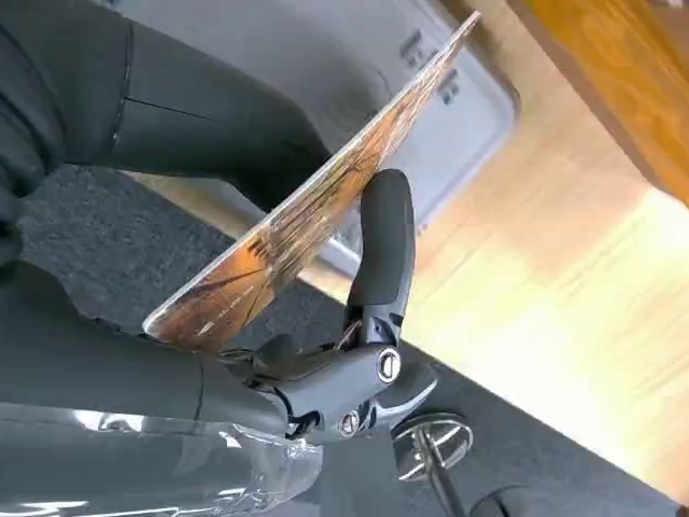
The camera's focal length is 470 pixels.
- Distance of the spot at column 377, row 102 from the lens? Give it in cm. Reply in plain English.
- Somewhere near 14.9 centimetres.
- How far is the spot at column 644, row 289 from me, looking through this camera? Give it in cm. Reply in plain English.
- Around 25.5 centimetres.
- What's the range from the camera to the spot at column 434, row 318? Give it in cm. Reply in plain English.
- About 23.9 centimetres from the camera.
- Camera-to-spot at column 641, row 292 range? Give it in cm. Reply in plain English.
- Depth: 25.6 centimetres.
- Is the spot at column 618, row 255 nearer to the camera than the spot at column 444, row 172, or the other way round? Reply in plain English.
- The spot at column 444, row 172 is closest.
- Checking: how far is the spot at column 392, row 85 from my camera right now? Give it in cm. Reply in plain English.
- That's 14.7 centimetres.
